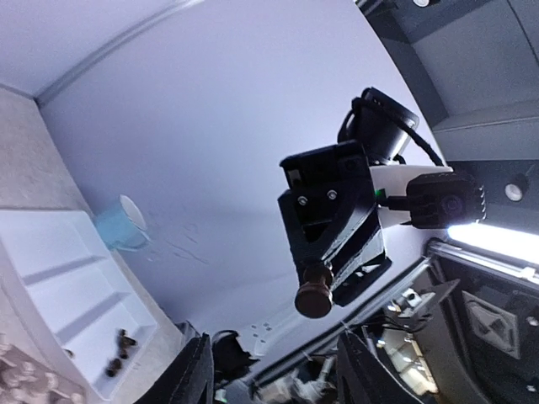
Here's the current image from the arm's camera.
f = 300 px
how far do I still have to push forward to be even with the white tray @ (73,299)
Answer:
Roughly 20.4 centimetres ahead of the tips.
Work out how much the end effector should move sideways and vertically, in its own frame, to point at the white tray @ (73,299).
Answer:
It's 29.8 centimetres to the left and 20.5 centimetres down in the gripper's frame.
